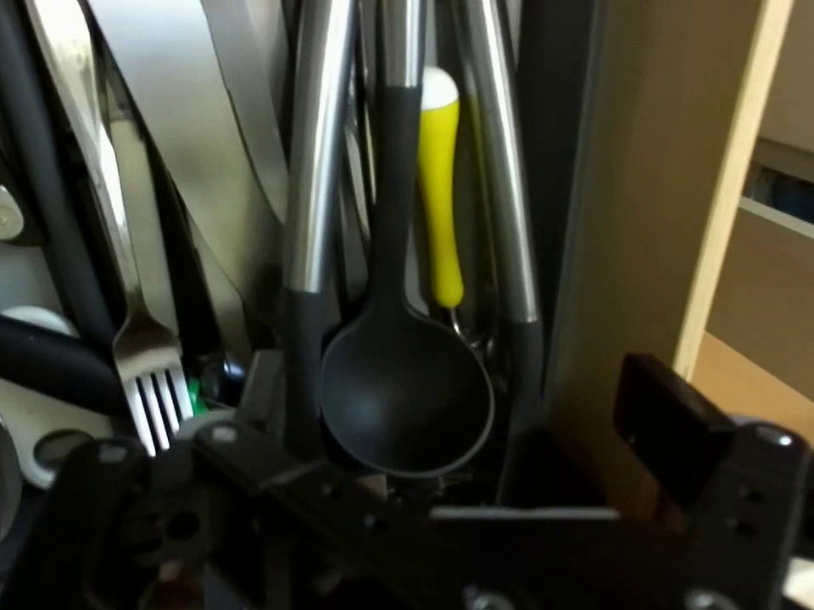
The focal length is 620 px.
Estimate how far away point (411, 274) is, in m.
0.310
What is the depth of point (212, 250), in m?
0.265
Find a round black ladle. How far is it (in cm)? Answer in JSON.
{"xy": [407, 388], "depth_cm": 30.7}
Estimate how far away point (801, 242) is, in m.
0.645
